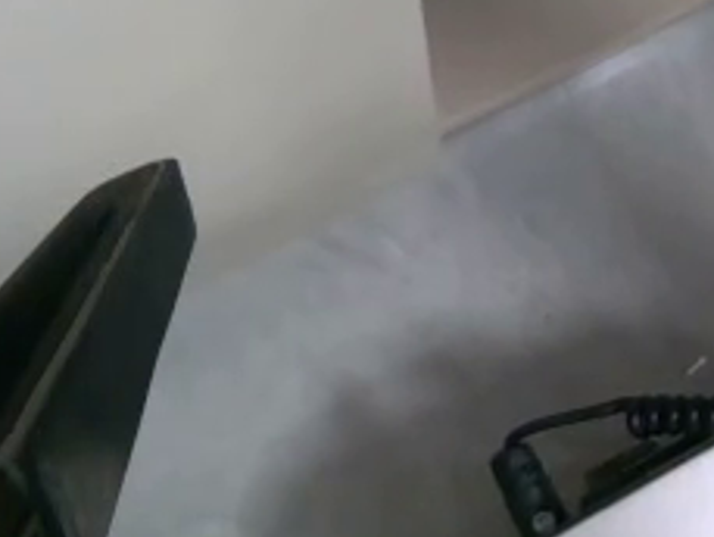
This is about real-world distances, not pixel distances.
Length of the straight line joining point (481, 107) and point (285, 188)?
Approximately 5.5 in.
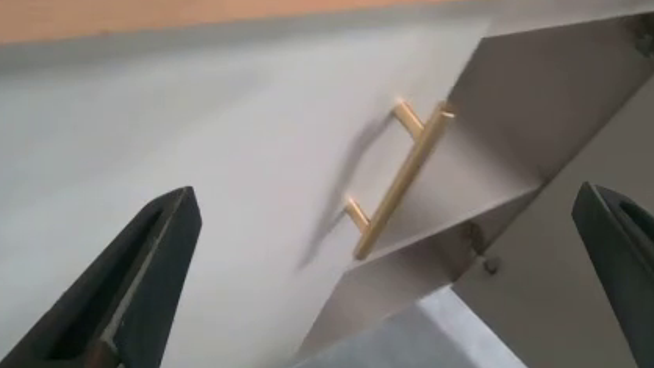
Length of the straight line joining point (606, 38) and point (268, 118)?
Approximately 19.5 in.
